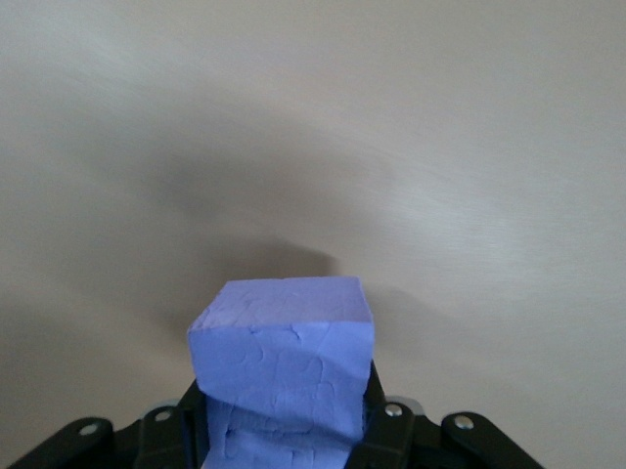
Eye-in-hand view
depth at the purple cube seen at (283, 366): 130mm
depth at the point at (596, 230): 194mm
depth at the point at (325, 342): 129mm
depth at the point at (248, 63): 194mm
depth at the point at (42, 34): 199mm
